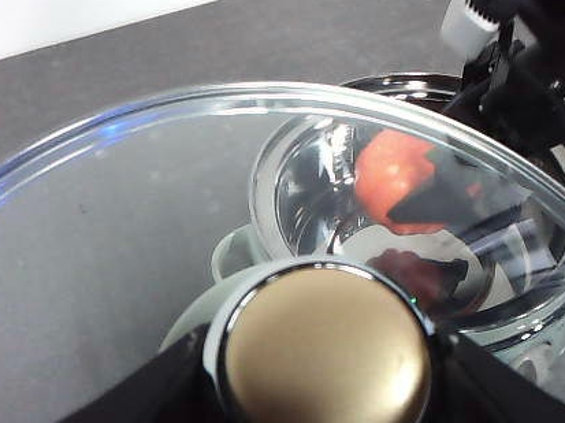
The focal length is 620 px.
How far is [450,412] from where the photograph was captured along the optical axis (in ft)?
0.382

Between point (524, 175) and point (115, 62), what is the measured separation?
67.7cm

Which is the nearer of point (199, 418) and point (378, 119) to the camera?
point (199, 418)

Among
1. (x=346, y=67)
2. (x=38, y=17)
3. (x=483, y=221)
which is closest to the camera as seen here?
(x=483, y=221)

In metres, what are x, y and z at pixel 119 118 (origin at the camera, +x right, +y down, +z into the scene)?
(-0.049, -0.028, 0.193)

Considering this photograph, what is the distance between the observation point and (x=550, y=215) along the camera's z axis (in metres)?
0.211

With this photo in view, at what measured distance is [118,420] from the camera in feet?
0.298

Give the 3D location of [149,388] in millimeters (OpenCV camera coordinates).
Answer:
(-21, 28, 101)

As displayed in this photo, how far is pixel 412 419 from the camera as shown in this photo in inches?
4.22

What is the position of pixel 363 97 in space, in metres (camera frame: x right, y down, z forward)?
(0.028, -0.039, 0.211)

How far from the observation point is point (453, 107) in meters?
0.389

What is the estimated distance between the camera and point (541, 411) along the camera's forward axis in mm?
89

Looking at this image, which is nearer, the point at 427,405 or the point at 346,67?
the point at 427,405

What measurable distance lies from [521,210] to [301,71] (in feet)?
1.831

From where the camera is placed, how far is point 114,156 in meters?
0.197

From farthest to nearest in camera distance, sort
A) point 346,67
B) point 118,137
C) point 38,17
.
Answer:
1. point 38,17
2. point 346,67
3. point 118,137

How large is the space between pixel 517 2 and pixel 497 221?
0.150 metres

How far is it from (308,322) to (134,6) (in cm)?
79.0

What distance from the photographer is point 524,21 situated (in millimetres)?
324

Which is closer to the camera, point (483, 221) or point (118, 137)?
point (118, 137)

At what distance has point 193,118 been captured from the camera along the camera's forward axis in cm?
20.1

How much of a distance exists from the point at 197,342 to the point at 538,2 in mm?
278
